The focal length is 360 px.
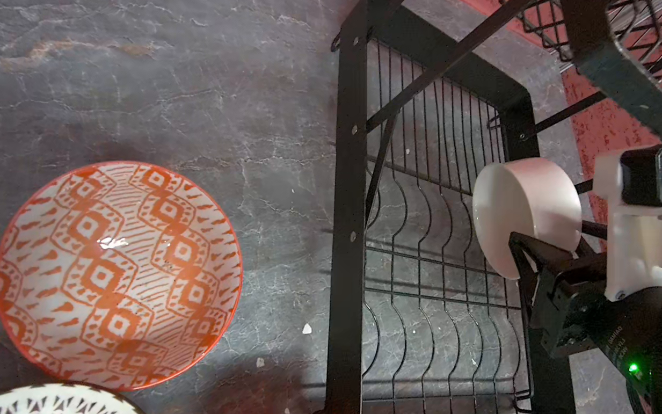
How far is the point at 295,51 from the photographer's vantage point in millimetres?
403

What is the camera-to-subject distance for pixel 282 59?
15.36 inches

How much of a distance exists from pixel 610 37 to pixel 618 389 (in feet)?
2.00

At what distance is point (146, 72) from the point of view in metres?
0.31

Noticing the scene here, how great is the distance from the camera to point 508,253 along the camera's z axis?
13.09 inches

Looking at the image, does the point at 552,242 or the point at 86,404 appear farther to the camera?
the point at 552,242

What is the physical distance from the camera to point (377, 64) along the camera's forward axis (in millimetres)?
458

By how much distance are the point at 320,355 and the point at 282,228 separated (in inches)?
4.43

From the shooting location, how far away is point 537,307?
26.9 cm

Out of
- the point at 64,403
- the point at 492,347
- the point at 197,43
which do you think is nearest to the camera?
the point at 64,403

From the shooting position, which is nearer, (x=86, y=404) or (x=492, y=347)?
(x=86, y=404)

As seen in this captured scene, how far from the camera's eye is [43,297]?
200mm

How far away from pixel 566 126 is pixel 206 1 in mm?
658

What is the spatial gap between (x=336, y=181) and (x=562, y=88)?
2.069 ft

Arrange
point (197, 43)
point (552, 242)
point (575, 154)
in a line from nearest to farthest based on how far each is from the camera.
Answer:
point (552, 242), point (197, 43), point (575, 154)

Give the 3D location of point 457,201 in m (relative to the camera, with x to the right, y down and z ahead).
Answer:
(0.166, -0.006, 0.468)

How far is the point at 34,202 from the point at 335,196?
21.8 cm

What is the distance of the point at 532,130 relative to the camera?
1.586 ft

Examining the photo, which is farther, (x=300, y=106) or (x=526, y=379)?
(x=526, y=379)

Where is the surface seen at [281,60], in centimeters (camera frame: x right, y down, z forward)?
(-5.0, -14.0, 39.0)

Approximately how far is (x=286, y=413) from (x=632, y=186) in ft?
0.94

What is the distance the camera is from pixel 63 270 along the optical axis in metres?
0.21

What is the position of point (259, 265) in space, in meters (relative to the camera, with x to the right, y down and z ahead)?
(-0.061, 0.048, 0.312)
